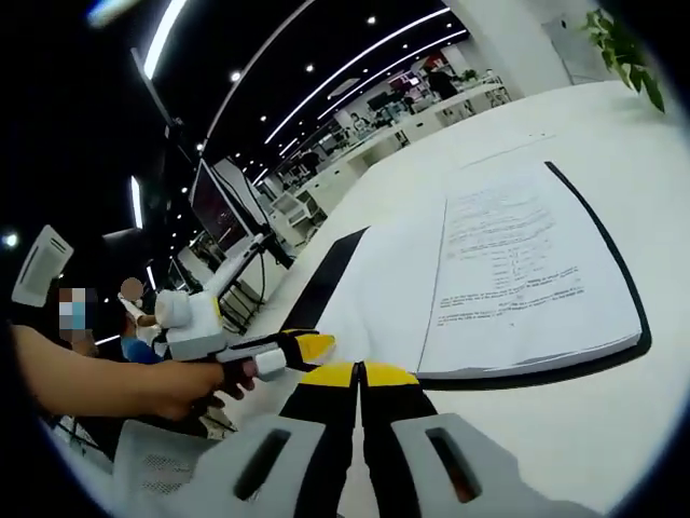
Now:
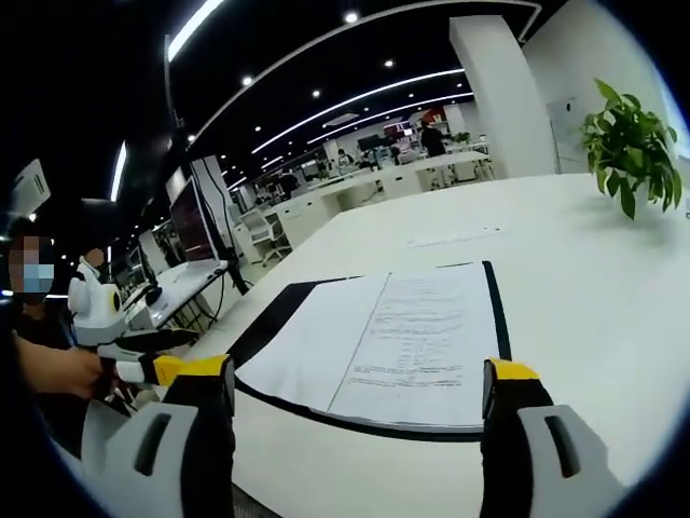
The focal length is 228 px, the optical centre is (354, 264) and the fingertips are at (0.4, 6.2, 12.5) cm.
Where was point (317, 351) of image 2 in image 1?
[386, 297]
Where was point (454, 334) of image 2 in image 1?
[549, 234]
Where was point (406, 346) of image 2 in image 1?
[498, 262]
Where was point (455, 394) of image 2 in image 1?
[584, 303]
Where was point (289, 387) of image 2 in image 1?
[359, 351]
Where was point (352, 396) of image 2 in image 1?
[448, 341]
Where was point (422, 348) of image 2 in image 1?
[518, 258]
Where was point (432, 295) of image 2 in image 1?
[505, 201]
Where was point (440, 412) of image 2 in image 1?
[576, 332]
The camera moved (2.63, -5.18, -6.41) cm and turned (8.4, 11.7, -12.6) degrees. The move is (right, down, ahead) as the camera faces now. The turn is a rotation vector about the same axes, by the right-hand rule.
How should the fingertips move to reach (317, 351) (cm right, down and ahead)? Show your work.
Same point in image 1: (386, 297)
Lens distortion: too large to triangulate
Depth by eye: about 32.0 cm
Right of the camera: about -5.5 cm
Down from the camera: about 12.9 cm
Offset = (right, down, depth) - fingertips = (-5.5, 12.9, 32.0) - (0.4, 6.2, 12.5) = (-5.9, 6.7, 19.5) cm
Between the fingers? no
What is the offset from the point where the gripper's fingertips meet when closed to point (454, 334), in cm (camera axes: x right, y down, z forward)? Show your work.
Same point in image 1: (549, 234)
Lens distortion: too large to triangulate
Depth by eye: about 25.5 cm
Right of the camera: about 12.5 cm
Down from the camera: about 8.6 cm
Offset = (right, down, depth) - fingertips = (12.5, 8.6, 25.5) - (0.4, 6.2, 12.5) = (12.1, 2.4, 13.0) cm
Between the fingers? no
